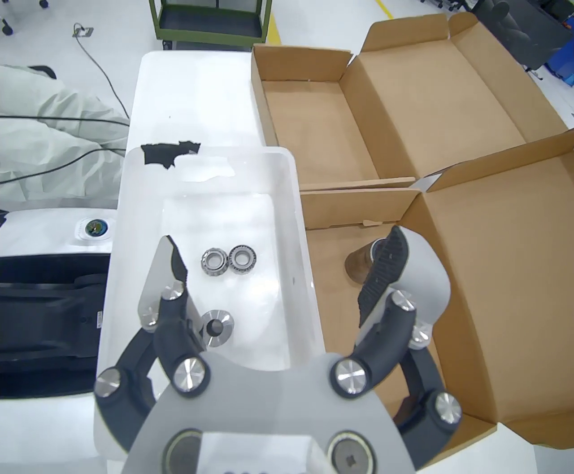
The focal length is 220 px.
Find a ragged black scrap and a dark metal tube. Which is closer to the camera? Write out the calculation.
Ragged black scrap: pixel (168, 152), depth ≈ 25.9 cm
Dark metal tube: pixel (355, 265), depth ≈ 29.9 cm
Depths: 25.9 < 29.9
Closer: ragged black scrap
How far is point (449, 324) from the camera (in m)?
0.275
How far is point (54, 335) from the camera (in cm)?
47.5
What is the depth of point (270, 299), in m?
0.298
